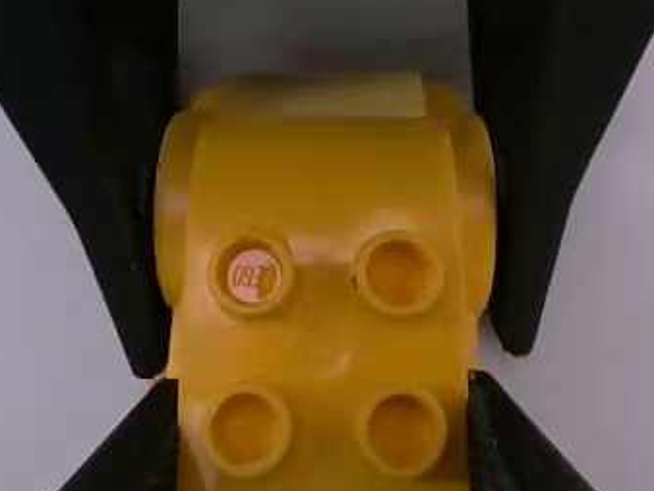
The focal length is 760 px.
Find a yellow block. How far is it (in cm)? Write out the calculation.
Position in the image: (324, 227)
Edge pixels: (173, 336), (475, 336)
Span in pixels = 475 - 173 = 302 px
True span ≈ 3.5 cm
Distance from the camera = focal length × true span / span in pixels = 760 × 3.5 / 302 = 8.8 cm
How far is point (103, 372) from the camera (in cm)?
14.1
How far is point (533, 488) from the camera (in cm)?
6.5
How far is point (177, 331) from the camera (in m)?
0.087
